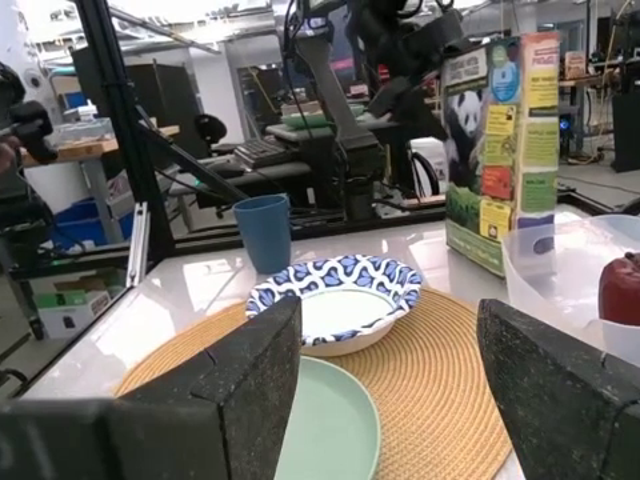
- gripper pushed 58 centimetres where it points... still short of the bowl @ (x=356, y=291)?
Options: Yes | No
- No
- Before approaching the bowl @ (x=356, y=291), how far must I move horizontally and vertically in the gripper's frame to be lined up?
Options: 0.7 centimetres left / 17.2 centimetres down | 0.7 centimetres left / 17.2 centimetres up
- 0.7 centimetres left / 17.2 centimetres down
